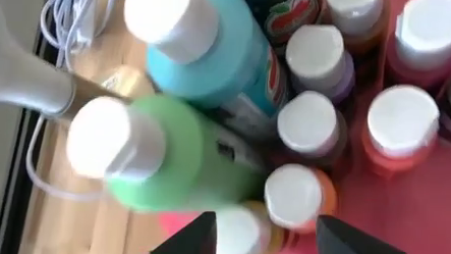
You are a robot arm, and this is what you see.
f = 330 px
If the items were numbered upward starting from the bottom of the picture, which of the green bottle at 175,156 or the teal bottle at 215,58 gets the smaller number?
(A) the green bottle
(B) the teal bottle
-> A
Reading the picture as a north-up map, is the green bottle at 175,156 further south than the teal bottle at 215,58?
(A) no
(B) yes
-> B
